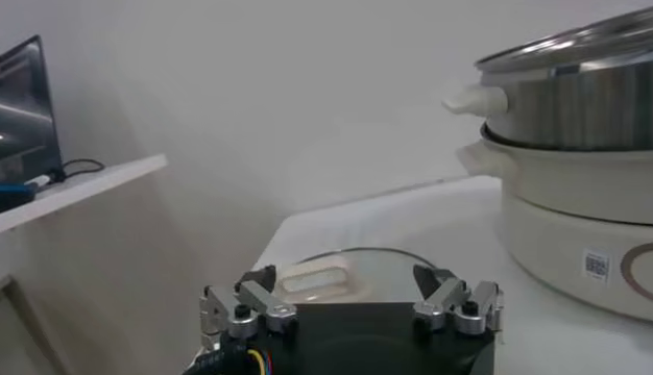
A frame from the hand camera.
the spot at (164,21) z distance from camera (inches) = 26.4
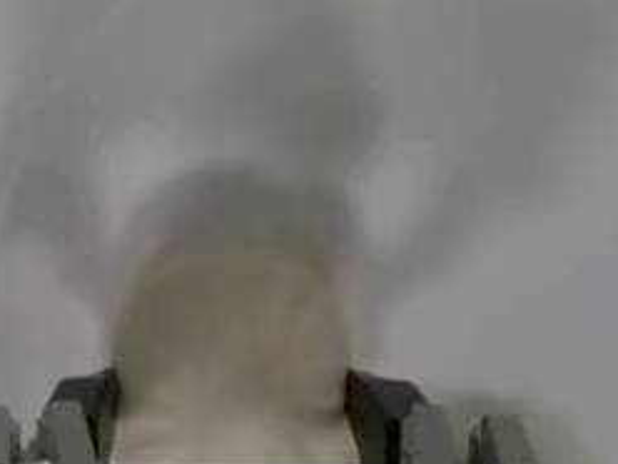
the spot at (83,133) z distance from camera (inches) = 9.1
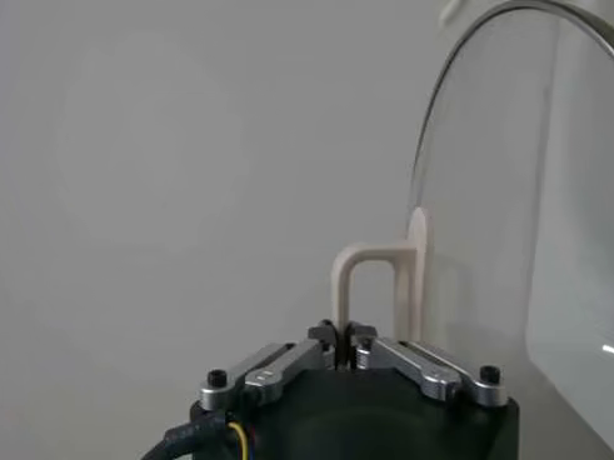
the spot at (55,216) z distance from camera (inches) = 23.1
